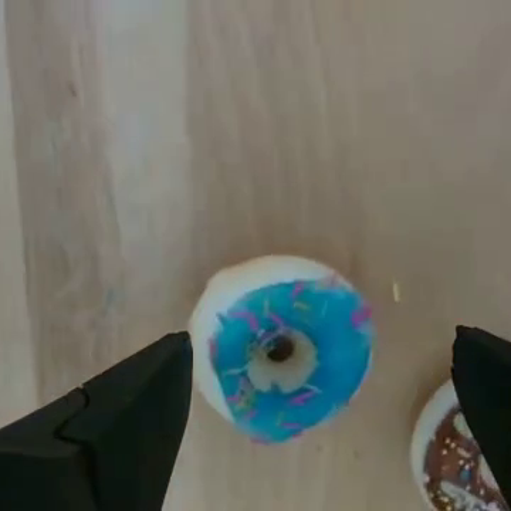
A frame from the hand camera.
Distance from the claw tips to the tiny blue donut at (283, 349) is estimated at 17 millimetres.
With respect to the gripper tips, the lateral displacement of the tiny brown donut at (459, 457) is 39 millimetres to the right.
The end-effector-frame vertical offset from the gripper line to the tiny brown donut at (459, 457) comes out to 37 millimetres down.
